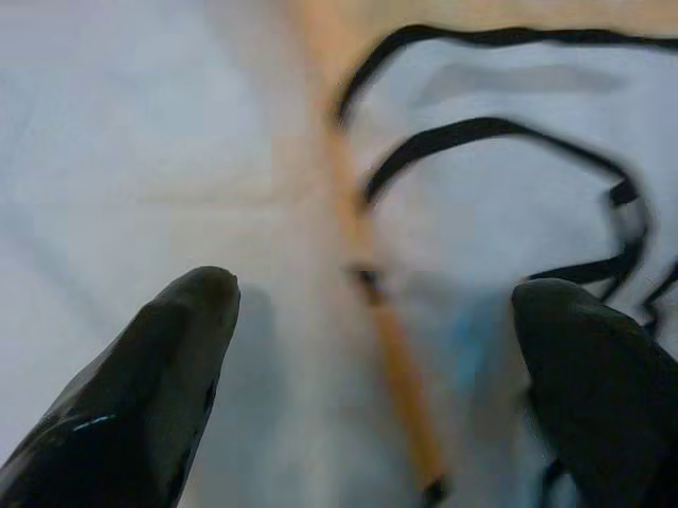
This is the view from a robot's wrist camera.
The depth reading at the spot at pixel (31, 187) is 13.2 cm.
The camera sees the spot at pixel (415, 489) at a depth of 10.2 cm.
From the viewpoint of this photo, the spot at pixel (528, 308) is 9.3 cm away.
